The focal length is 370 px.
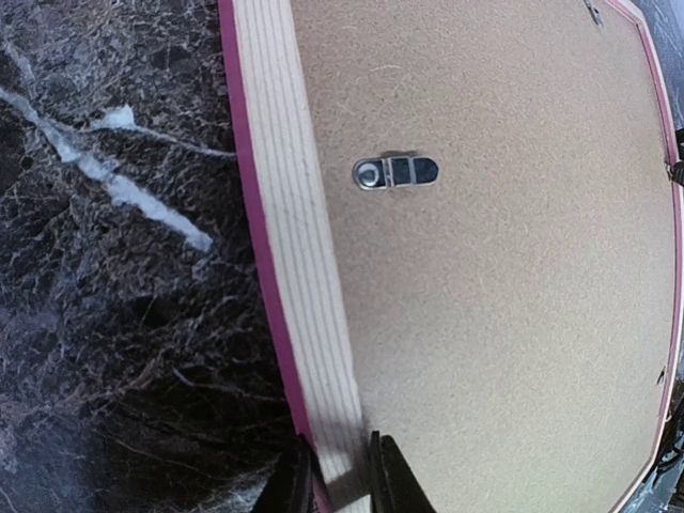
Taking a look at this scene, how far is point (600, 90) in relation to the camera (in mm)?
152

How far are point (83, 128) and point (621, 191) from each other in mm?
239

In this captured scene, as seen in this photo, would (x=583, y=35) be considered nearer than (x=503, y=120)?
No

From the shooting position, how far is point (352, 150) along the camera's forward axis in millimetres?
95

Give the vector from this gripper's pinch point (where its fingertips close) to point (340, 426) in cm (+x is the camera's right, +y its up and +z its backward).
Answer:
(-0.1, 1.3, 0.9)

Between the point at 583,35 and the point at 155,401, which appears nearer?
the point at 155,401

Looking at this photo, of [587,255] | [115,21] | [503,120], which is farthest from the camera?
[587,255]

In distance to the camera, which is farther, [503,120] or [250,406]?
[503,120]

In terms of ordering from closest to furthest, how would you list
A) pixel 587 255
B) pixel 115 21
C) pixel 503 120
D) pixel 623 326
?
1. pixel 115 21
2. pixel 503 120
3. pixel 587 255
4. pixel 623 326

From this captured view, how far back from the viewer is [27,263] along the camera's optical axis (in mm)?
70

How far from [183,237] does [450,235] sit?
0.08m

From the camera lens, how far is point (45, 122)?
6.9 cm

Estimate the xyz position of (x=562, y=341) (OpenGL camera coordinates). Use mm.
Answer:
(100, -36, -135)

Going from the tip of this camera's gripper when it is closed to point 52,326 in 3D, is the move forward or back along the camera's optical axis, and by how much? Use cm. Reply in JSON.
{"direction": "back", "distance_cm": 1.9}

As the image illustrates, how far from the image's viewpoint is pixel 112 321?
0.263 ft

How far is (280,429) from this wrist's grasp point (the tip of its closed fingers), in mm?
19

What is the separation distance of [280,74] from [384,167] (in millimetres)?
38

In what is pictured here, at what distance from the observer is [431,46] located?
4.11 inches

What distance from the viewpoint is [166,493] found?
8.6 cm

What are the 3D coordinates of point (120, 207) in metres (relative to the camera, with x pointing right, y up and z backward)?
(-0.052, 0.012, -0.080)

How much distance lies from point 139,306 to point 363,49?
0.09m

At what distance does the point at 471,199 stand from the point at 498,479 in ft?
0.39

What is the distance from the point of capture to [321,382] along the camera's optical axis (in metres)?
0.08

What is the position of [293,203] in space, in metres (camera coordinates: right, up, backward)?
(-0.009, 0.012, -0.081)

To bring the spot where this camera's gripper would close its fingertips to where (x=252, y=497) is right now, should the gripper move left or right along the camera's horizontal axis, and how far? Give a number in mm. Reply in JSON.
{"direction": "left", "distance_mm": 28}

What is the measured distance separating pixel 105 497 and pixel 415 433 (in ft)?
0.33

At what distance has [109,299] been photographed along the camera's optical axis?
8.0 cm
